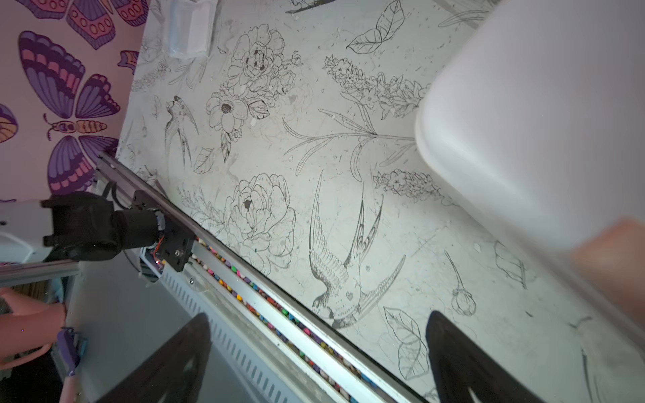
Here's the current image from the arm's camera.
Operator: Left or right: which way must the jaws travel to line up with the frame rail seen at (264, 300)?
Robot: left
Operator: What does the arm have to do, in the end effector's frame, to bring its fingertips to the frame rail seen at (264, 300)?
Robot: left: 0.074 metres; down: 0.172 metres; forward: 0.160 metres
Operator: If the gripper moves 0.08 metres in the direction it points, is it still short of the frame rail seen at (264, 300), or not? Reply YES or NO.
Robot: YES
